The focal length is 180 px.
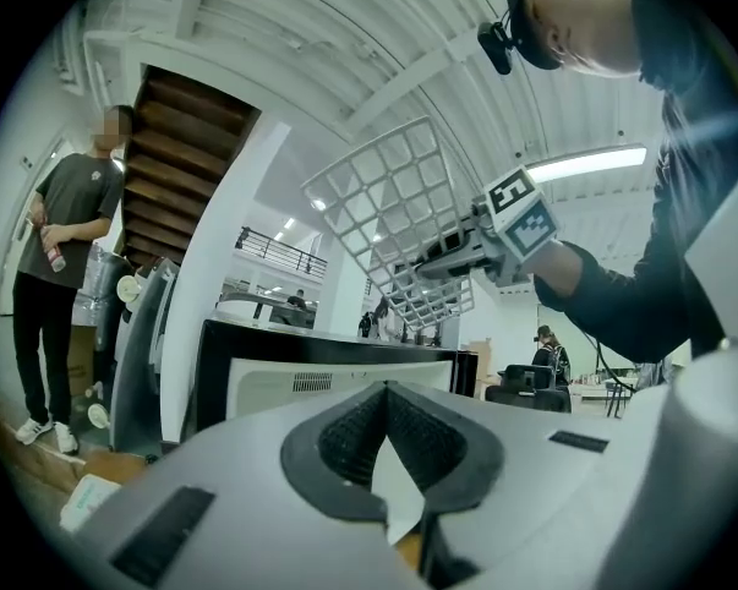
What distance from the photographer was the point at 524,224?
0.145 m

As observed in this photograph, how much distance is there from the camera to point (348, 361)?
0.179 metres

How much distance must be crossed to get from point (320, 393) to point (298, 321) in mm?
1062

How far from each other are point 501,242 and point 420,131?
179.4cm

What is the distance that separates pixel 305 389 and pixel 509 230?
17.08 inches

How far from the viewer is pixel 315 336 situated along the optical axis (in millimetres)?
166

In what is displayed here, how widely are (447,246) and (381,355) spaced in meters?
0.169

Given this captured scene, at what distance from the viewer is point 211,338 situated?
0.332 ft

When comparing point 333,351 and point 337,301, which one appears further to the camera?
point 337,301

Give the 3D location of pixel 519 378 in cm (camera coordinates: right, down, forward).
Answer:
(91.2, 52.2, 86.9)

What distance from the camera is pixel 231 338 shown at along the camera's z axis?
0.363ft

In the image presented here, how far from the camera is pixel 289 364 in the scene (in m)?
0.139

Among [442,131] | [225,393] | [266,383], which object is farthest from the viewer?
[442,131]

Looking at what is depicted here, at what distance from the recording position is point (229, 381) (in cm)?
10.6

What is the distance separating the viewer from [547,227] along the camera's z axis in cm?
13.9

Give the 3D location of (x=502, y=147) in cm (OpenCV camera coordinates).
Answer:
(118.0, -133.9, 114.3)

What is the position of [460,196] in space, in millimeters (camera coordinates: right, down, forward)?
(1106, -1208, 1928)

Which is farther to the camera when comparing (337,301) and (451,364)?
(337,301)

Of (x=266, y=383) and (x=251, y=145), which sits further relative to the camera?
(x=251, y=145)

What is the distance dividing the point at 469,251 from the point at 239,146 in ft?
7.307

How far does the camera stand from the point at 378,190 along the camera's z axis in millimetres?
1464

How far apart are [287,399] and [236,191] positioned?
1.343m

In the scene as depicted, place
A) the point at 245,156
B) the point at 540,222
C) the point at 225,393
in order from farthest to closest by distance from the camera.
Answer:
1. the point at 245,156
2. the point at 540,222
3. the point at 225,393
